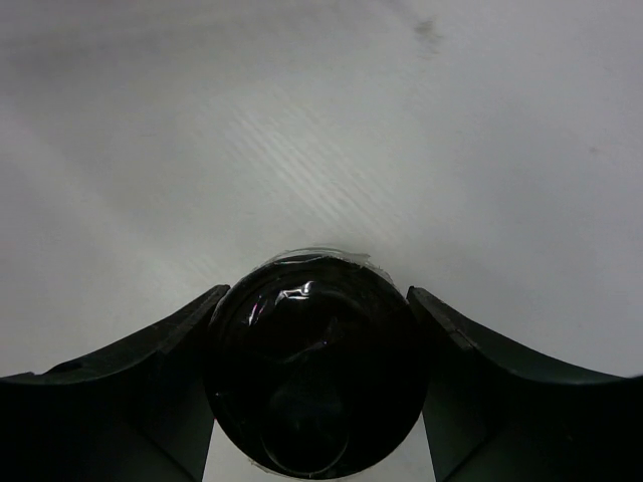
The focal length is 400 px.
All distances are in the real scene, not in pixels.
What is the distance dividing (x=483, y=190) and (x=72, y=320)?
0.24 meters

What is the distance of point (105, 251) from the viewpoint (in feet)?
0.72

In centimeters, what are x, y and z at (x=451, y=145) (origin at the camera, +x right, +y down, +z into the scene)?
(7.1, -5.0, 21.0)

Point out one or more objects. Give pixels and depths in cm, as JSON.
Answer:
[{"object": "black cap", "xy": [319, 367], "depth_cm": 9.7}]

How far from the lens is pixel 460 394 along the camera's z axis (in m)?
0.09

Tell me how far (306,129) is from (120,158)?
0.10m

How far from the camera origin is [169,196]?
0.22 meters

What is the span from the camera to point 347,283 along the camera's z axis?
0.10 meters

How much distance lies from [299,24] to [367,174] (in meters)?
0.09

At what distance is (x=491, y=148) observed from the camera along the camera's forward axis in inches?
8.23

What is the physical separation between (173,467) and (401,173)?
0.553ft

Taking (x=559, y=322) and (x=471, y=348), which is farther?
(x=559, y=322)

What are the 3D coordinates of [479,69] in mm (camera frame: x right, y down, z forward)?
(86, -91, 210)

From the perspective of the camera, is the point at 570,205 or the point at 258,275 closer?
the point at 258,275

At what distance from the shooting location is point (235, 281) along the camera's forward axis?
21.5 centimetres

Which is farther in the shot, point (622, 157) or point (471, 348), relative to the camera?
point (622, 157)

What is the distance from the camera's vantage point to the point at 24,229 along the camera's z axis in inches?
8.70

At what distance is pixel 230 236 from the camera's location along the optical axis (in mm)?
215
